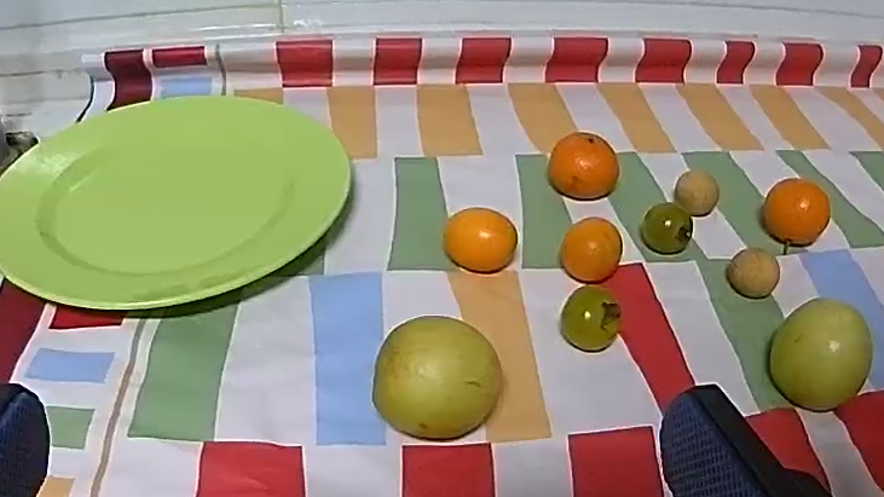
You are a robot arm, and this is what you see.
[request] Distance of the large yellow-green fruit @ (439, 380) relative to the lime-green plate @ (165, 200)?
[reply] 231 millimetres
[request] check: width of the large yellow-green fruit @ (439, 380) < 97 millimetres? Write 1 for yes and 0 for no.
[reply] 1
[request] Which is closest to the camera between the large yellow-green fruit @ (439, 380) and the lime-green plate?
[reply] The large yellow-green fruit
